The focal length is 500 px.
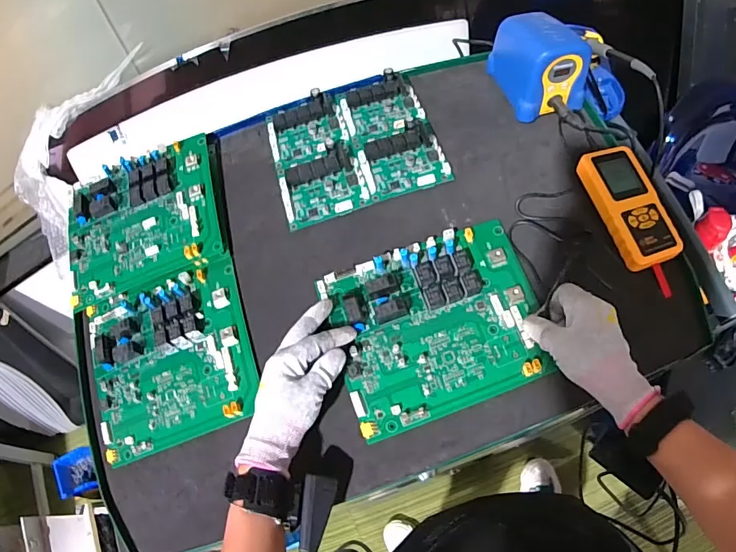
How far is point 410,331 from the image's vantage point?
0.475 metres

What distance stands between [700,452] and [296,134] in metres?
0.546

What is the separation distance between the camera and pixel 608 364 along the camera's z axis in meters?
0.346

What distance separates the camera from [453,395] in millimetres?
443

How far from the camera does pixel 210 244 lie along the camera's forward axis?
20.92 inches

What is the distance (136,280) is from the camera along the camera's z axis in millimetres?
528

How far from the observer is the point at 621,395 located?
1.102 ft

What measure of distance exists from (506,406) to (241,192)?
38.6 cm

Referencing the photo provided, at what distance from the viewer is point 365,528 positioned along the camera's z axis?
3.757 feet

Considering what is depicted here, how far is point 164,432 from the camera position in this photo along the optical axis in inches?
18.39

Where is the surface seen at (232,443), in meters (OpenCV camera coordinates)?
(-0.142, 0.159, 0.462)

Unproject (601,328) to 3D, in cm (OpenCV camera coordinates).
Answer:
(18.2, 4.0, 35.7)

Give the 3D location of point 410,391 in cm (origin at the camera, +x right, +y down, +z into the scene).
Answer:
(3.8, 10.7, 45.0)

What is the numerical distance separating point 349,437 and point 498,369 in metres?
0.154

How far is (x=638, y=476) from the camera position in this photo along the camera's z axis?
0.332 metres

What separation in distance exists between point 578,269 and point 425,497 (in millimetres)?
925

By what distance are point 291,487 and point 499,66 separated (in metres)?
0.526

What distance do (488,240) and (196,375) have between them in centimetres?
33.5
